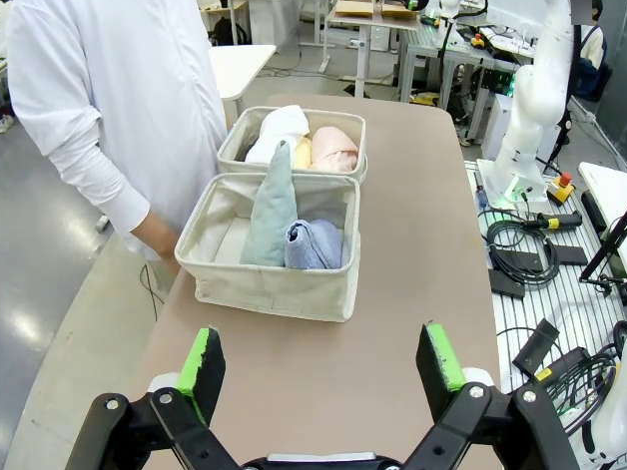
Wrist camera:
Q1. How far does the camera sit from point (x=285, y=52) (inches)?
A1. It's roughly 154.2 inches from the lens.

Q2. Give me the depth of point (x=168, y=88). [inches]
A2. It's roughly 23.9 inches from the lens.

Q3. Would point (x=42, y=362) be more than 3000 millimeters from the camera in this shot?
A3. no

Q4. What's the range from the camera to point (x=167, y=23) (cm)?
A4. Roughly 55.3 centimeters.

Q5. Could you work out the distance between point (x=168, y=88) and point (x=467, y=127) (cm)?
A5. Just about 242.6 centimeters.

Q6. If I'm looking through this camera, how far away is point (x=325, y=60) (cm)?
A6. The camera is 354.9 centimeters from point (x=325, y=60).

